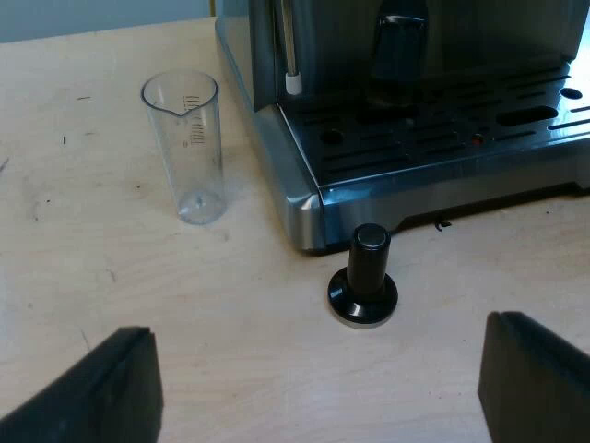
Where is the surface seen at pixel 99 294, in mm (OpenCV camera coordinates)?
(-145, 42, 401)

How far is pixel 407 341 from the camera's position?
0.379 m

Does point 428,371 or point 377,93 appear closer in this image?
point 377,93

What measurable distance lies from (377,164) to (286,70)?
0.105 m

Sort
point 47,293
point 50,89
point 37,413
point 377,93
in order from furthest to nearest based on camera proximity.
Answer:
1. point 50,89
2. point 47,293
3. point 377,93
4. point 37,413

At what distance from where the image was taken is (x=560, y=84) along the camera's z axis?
0.497m

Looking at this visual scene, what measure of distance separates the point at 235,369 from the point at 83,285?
13.3 centimetres

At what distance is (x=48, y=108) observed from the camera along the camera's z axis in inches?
21.70

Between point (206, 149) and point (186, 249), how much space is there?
0.270 ft

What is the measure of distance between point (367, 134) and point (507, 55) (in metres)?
0.170

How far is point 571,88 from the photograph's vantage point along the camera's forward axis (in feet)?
1.618

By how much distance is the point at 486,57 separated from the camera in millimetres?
502

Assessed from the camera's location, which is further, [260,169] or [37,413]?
[260,169]

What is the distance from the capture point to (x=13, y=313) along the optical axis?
389 mm

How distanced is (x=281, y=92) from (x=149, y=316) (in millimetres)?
205

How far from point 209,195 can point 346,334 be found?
0.150 metres

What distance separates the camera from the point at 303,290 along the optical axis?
16.01 inches

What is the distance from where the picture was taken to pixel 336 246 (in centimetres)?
43.4

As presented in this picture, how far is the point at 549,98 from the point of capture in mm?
482

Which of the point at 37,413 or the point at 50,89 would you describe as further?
the point at 50,89

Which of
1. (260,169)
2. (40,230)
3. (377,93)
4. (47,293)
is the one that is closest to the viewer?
(377,93)

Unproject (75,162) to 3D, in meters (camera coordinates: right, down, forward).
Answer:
(-0.201, -0.064, 0.497)

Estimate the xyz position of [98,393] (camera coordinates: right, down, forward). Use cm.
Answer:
(-3.2, 2.5, 8.8)
